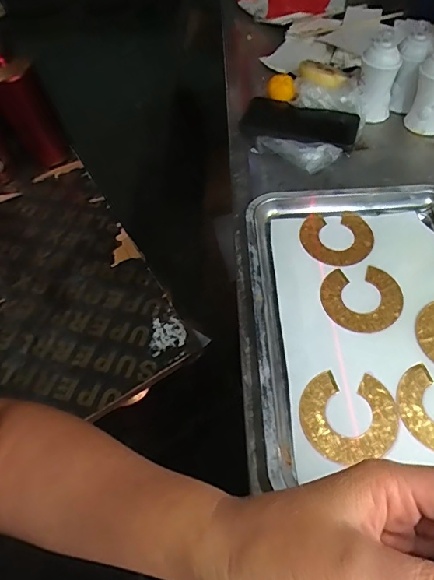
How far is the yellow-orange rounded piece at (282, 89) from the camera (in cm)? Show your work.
Edge pixels: (266, 88), (295, 88)
Actual size ≈ 4.5 cm
Size in pixels = 295 - 266 = 29 px
Focal length ≈ 440 px
Depth = focal length * actual size / size in pixels = 440 * 4.5 / 29 = 68.3 cm
